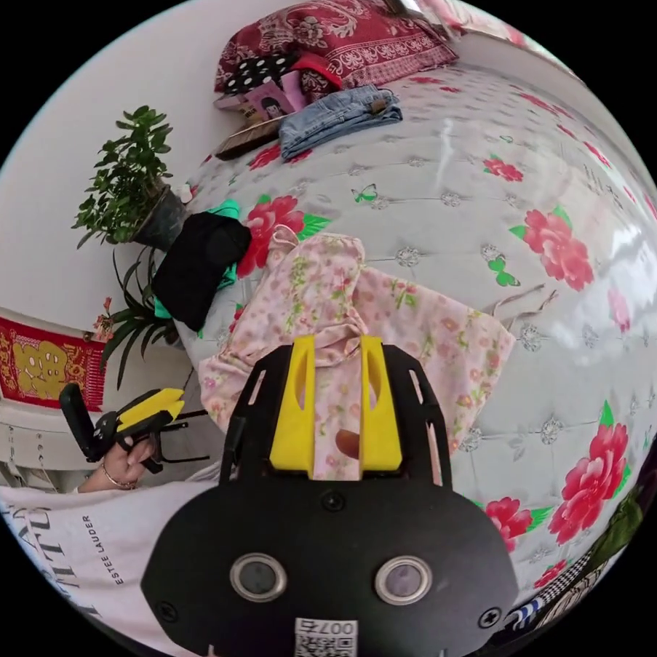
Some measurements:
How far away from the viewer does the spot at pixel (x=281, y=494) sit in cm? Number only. 4.2
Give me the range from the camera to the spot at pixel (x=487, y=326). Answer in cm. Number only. 18.8
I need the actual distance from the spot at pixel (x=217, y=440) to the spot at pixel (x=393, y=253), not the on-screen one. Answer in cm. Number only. 184.8
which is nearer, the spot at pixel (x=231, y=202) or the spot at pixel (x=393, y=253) spot at pixel (x=393, y=253)
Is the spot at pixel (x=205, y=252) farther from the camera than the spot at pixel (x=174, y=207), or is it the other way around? spot at pixel (x=174, y=207)
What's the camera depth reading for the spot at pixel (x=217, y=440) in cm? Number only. 140.6
